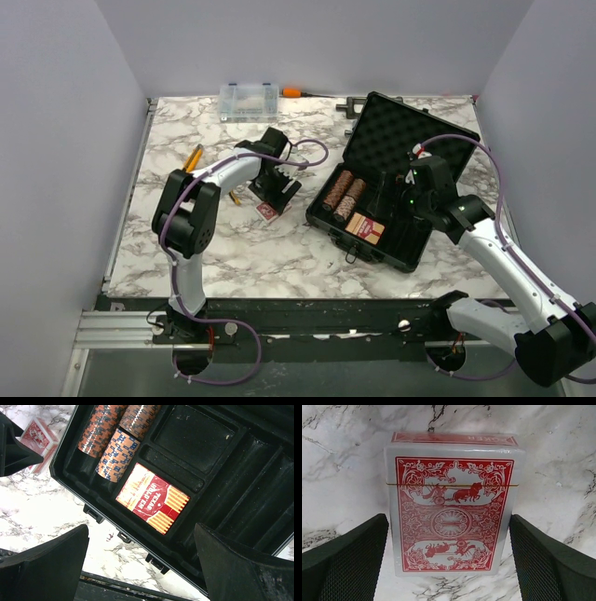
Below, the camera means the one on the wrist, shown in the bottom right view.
Side to side, the width of the red-backed card deck at [451, 504] is about 6.3 centimetres.
The red-backed card deck at [451, 504] has a depth from the camera of 13.6 centimetres.
